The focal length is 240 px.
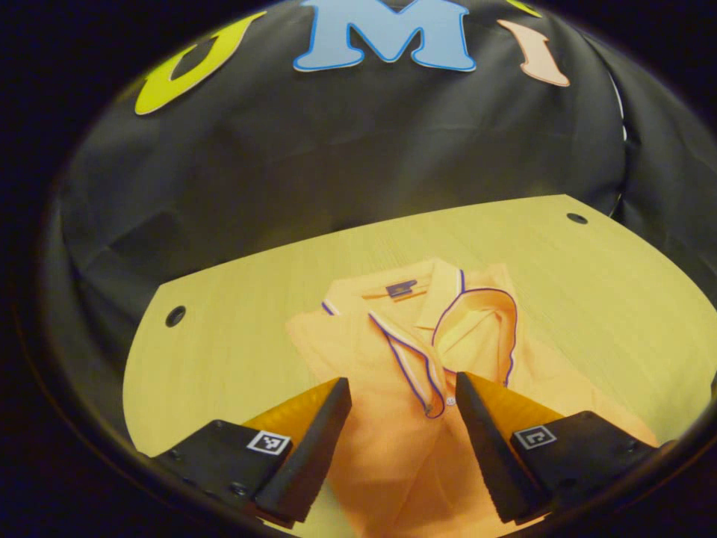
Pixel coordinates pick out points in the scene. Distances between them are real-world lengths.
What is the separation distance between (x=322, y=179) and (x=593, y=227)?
2.027ft

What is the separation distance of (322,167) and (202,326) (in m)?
0.377

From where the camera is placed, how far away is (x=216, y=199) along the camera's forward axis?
39.3 cm

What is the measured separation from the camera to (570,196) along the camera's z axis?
502 mm

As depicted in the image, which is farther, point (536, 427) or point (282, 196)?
point (282, 196)

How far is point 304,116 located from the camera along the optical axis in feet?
1.093

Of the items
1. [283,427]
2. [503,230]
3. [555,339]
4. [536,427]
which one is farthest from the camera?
[503,230]

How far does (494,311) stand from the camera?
0.757ft

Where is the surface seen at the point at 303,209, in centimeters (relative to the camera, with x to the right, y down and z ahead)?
(-11.0, -13.0, 44.5)

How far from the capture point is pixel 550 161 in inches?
16.65

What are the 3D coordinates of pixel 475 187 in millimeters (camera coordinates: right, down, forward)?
(257, -213, 466)

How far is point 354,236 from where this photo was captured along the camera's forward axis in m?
0.464

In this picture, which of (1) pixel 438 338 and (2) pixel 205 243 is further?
(2) pixel 205 243

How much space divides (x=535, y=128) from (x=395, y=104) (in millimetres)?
358

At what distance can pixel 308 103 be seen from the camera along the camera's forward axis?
31.7 centimetres

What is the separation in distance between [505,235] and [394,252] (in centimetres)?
20.9

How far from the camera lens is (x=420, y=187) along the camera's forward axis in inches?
17.78

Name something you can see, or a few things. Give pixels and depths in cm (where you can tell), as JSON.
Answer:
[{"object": "wooden table", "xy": [220, 358], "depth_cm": 27.5}, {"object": "orange polo shirt", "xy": [385, 441]}]
